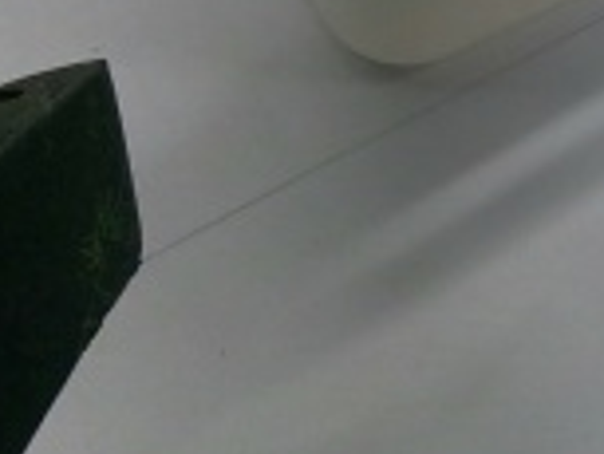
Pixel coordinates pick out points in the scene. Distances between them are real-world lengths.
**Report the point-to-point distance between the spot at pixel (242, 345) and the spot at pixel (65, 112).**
88mm

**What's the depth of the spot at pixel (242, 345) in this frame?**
167mm

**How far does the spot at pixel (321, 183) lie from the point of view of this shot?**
176mm

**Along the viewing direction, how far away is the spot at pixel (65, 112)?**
86mm

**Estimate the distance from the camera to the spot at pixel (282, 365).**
164mm

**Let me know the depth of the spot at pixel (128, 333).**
172mm

